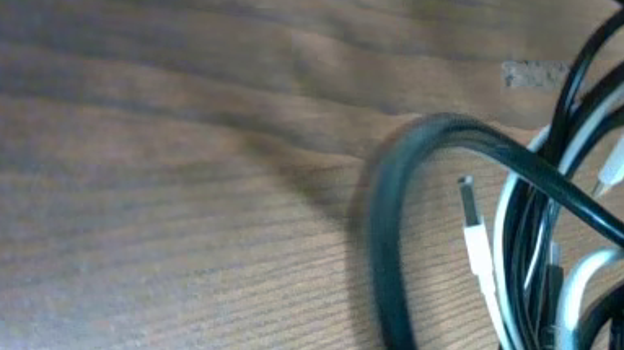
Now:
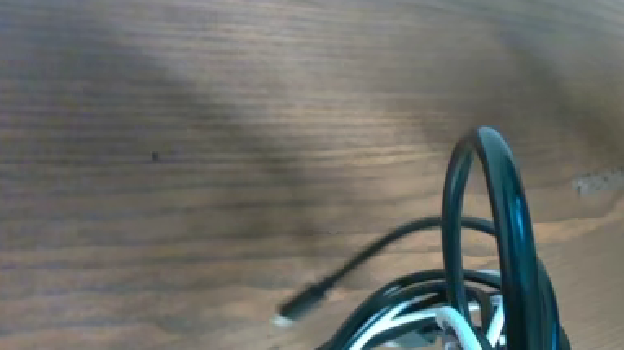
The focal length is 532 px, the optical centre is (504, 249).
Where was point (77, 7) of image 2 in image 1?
out of view
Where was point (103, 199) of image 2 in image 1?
out of view
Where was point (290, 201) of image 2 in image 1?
out of view
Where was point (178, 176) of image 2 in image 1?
out of view
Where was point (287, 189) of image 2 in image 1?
out of view
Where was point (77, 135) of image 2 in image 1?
out of view
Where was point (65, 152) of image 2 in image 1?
out of view
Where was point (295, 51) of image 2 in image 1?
out of view
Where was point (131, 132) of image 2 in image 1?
out of view
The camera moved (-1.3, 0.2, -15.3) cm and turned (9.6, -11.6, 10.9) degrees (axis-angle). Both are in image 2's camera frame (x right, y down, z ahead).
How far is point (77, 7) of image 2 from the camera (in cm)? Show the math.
Same point in image 1: out of view, so can't triangulate
Depth ≈ 25.8 cm
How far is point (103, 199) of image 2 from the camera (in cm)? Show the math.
Same point in image 1: out of view, so can't triangulate
Depth ≈ 24.5 cm
